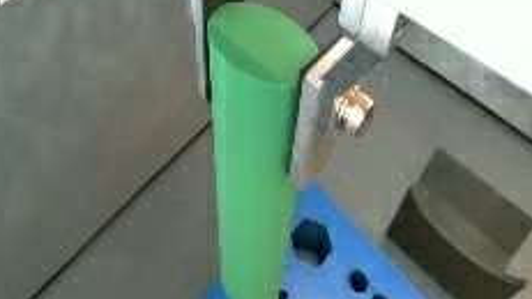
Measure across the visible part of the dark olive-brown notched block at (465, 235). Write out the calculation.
Real span ≈ 11.5 cm
Edge pixels: (433, 277), (498, 194)
Span in pixels = √((498 - 433)² + (277 - 194)²) = 105 px
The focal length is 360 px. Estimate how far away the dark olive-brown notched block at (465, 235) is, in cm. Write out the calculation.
Distance from the camera = focal length × real span / span in pixels = 360 × 11.5 / 105 = 39.4 cm
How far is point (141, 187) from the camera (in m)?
0.460
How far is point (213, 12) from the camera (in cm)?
14.1
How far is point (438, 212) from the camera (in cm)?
44.2
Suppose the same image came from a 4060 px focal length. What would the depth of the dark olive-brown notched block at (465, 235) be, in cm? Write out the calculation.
Distance from the camera = focal length × real span / span in pixels = 4060 × 11.5 / 105 = 444.7 cm
